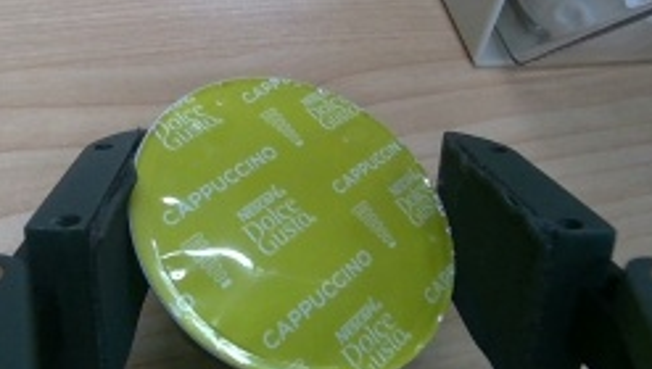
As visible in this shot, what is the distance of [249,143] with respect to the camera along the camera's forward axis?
83mm

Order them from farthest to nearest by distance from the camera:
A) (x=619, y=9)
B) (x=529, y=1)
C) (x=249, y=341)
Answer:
(x=529, y=1)
(x=619, y=9)
(x=249, y=341)

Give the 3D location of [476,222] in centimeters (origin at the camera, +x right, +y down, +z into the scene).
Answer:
(2.1, 0.6, 8.6)

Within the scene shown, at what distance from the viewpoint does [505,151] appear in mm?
91

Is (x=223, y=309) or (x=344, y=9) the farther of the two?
(x=344, y=9)

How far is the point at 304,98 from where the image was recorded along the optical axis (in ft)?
0.30

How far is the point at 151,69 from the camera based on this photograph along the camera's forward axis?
146mm

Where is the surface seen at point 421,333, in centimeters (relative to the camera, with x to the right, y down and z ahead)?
(1.2, 1.9, 7.7)

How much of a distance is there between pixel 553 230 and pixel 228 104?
47mm

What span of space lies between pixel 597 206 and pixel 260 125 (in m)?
0.10

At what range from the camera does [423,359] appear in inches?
4.80

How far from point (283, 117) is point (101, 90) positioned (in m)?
0.07

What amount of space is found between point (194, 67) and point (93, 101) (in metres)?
0.03

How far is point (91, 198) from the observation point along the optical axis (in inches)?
2.66

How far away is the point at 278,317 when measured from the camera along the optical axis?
0.07 metres

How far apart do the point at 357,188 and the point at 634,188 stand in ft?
0.35

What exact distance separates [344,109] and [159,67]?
74 millimetres

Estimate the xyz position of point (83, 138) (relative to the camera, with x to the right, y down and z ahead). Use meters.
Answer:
(-0.058, -0.011, 0.131)

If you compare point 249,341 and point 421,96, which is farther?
point 421,96

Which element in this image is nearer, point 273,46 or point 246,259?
point 246,259

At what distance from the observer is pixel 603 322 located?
0.225 ft

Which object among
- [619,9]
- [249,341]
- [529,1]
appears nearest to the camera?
[249,341]

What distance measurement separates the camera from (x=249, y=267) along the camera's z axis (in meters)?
0.07
